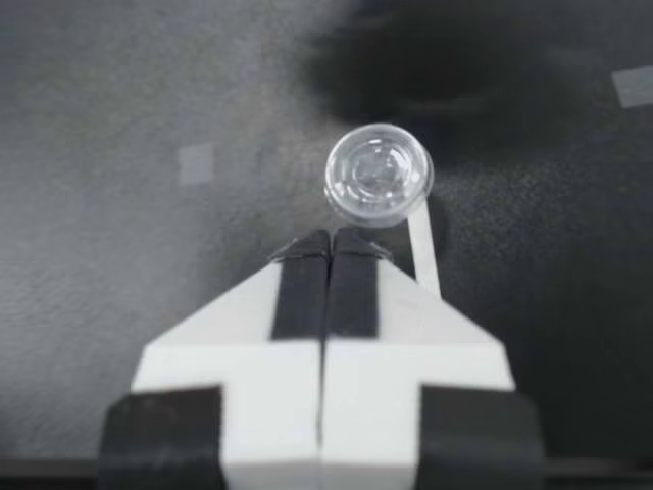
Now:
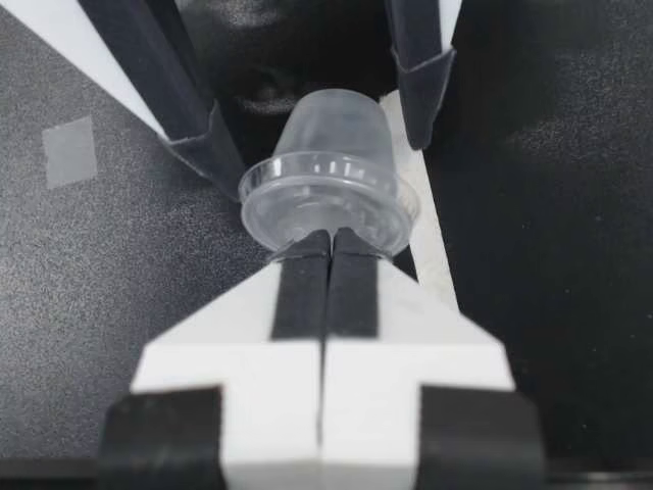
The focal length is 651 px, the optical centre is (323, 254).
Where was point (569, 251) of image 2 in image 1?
[505, 246]
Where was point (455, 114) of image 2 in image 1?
[444, 162]
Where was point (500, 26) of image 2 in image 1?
[475, 113]
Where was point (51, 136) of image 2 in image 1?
[185, 153]
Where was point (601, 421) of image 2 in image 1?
[516, 345]
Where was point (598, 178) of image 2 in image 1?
[525, 205]
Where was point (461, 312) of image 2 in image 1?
[438, 277]
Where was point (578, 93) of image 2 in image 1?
[517, 156]
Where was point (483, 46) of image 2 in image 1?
[463, 124]
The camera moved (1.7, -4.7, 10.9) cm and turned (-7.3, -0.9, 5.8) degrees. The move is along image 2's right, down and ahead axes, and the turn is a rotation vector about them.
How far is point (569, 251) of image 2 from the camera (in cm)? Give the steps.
In image 1: (505, 246)
Lens distortion: small
With the camera's turn undone = (505, 246) rotated by (7.3, 0.9, -5.8) degrees = (512, 143)
Parallax in y = 143 - 251 = -108 px
Pixels from centre = 143 - 254 = -111 px
Depth = (focal length * move down - pixels from centre * move ahead) / parallax = (651 * (-4.7) - (-111) * 10.9) / (-108) = (-3059.7 - (-1209.9)) / (-108) = -1849.8 / (-108) = 17.1 cm
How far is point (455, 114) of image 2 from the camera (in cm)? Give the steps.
In image 1: (444, 162)
Lens distortion: small
With the camera's turn undone = (444, 162) rotated by (7.3, 0.9, -5.8) degrees = (444, 62)
Parallax in y = 62 - 114 = -52 px
Pixels from centre = 62 - 254 = -192 px
Depth = (focal length * move down - pixels from centre * move ahead) / parallax = (651 * (-4.7) - (-192) * 10.9) / (-52) = (-3059.7 - (-2092.8)) / (-52) = -966.9 / (-52) = 18.6 cm
